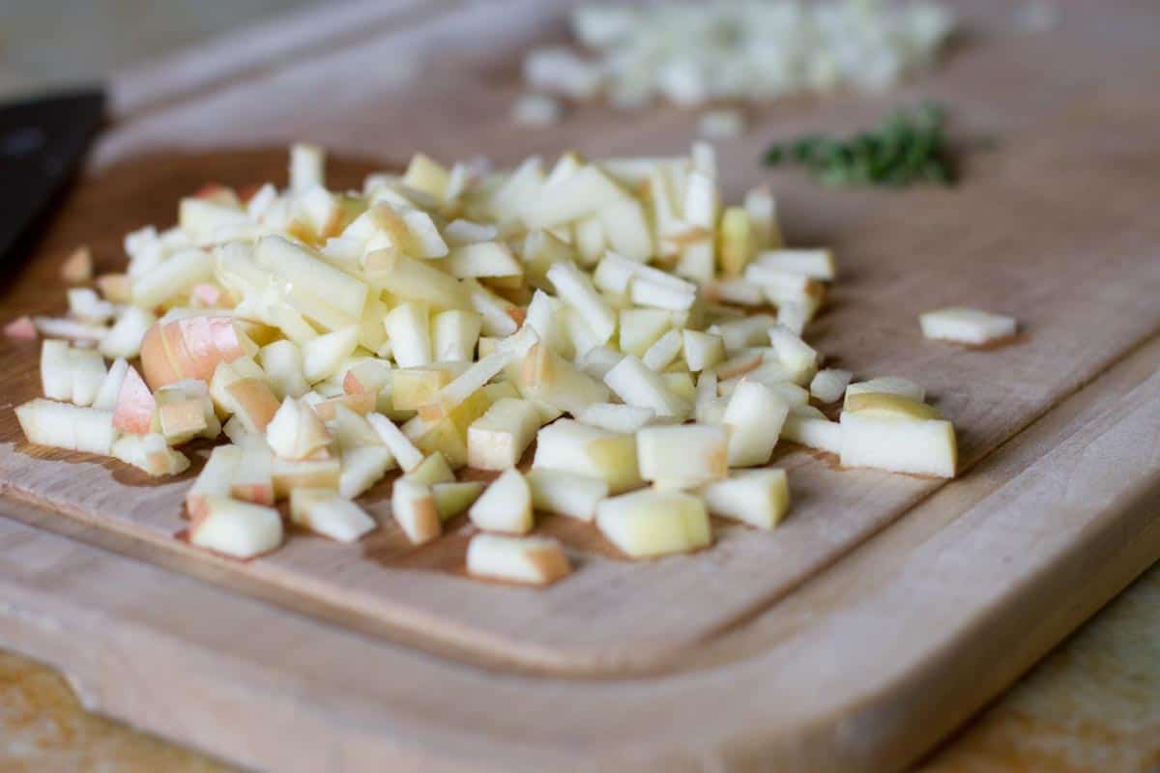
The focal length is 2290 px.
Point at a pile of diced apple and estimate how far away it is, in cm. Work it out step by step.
Pixel: (469, 360)
Opposite edges: (10, 332), (949, 423)
Size in pixels = √((949 − 10)² + (423 − 332)²) = 943 px
Real size ≈ 15.0 cm
Distance from the camera = focal length × real size / size in pixels = 2290 × 15.0 / 943 = 36.4 cm
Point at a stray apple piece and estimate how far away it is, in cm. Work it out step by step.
Pixel: (654, 523)
Opposite edges: (596, 519), (709, 527)
Size in pixels = √((709 − 596)² + (527 − 519)²) = 113 px
Real size ≈ 1.6 cm
Distance from the camera = focal length × real size / size in pixels = 2290 × 1.6 / 113 = 32.4 cm
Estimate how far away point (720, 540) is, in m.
0.327
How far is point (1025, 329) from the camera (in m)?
0.392
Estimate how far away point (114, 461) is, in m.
0.354
